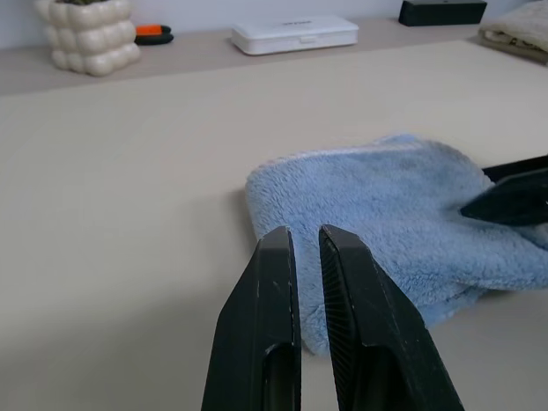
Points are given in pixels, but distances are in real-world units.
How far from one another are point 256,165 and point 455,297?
6.41 inches

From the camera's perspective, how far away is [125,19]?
43.7cm

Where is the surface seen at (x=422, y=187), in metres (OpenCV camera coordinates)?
(0.092, -0.012, 0.215)

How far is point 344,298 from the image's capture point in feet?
0.221

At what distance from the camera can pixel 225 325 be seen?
0.063 m

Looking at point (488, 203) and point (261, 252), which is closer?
point (261, 252)

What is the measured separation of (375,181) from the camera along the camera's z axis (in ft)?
0.708

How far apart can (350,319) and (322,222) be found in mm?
124

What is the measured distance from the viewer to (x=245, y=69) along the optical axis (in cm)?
45.6

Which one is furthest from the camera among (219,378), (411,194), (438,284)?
(411,194)

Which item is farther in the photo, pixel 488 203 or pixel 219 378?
pixel 488 203

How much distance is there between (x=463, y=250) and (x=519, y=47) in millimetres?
532

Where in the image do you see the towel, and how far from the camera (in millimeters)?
(388, 207), 201 millimeters

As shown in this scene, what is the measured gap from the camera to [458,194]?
212mm

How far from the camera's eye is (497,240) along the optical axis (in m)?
0.177

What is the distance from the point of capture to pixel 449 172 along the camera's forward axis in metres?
0.225

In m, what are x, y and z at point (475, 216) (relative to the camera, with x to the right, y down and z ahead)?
(0.112, 0.006, 0.192)

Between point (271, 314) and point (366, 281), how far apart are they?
0.068 feet
